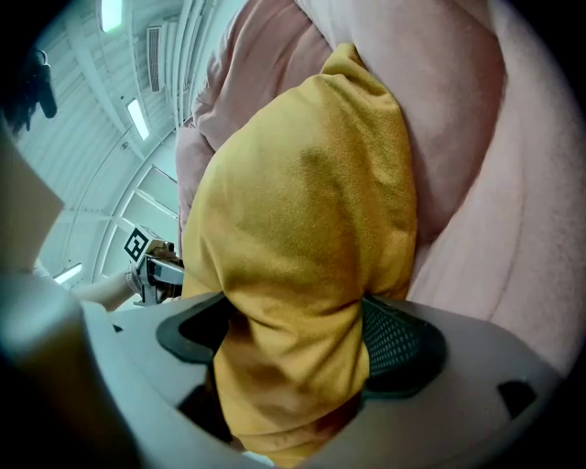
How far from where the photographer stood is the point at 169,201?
305.8 centimetres

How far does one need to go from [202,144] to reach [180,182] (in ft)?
0.419

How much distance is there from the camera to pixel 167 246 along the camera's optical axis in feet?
0.855

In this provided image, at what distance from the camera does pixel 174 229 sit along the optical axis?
125.63 inches

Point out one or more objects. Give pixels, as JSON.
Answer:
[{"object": "pillow", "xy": [303, 237]}]

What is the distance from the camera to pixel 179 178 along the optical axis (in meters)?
0.330

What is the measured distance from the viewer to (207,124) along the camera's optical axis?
0.241 m

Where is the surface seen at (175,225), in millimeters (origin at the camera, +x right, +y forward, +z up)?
(-3262, 3202, 96)

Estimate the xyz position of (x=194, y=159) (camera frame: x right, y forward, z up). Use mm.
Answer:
(-269, 312, 192)

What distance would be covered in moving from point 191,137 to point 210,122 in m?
0.137

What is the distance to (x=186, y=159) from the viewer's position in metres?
0.314

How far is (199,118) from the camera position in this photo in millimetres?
242

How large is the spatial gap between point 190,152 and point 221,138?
0.139 meters

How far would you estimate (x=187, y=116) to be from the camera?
8.215 feet
